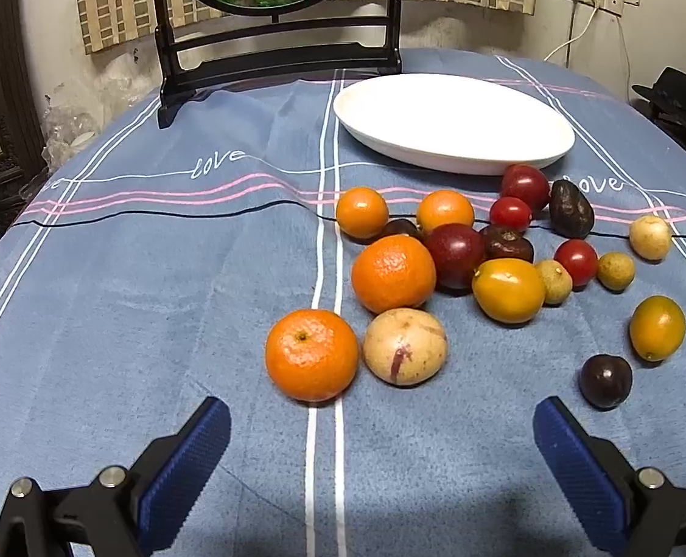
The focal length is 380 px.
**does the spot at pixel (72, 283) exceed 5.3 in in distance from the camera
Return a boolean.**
True

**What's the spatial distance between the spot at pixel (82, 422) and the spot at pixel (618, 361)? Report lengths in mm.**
296 mm.

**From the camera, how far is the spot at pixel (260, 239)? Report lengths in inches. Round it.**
10 in.

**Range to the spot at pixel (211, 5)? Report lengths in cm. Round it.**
41 cm.

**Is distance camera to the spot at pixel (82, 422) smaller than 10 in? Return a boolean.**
True

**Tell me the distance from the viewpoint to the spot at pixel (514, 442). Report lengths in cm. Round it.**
15 cm.

